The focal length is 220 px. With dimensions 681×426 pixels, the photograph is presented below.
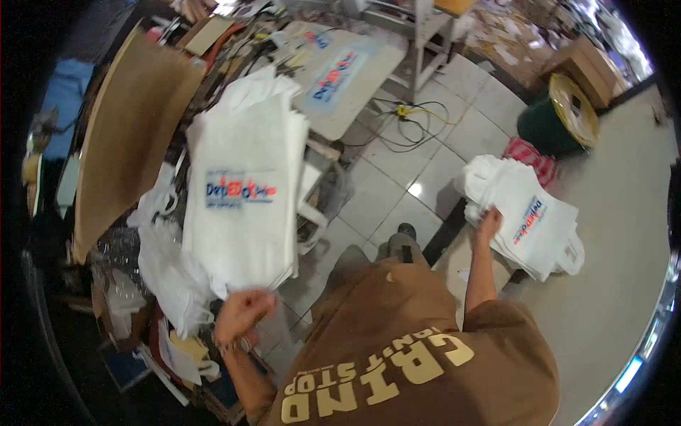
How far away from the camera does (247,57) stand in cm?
65.8

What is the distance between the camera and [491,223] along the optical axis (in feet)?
1.747

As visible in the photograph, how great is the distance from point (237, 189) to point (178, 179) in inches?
23.94

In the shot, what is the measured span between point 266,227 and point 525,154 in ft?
4.786

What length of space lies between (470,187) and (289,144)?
0.656 metres

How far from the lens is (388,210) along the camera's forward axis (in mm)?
1300

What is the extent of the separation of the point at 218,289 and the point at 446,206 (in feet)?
3.898

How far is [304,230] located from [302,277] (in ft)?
2.140

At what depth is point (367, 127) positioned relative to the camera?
4.199ft

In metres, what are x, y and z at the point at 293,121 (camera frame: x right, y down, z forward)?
(-0.121, -0.188, 0.404)

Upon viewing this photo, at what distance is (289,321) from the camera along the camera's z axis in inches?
55.37

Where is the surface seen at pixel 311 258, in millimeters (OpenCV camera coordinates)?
(-276, 300, 1419)

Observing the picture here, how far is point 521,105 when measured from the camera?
1.093 metres

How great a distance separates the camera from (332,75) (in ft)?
1.977

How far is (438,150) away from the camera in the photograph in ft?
4.040

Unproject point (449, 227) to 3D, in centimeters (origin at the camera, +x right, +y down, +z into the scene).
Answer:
(53.3, 7.4, 112.3)

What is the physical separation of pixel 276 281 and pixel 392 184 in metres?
0.992

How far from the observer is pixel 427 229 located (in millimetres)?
1239
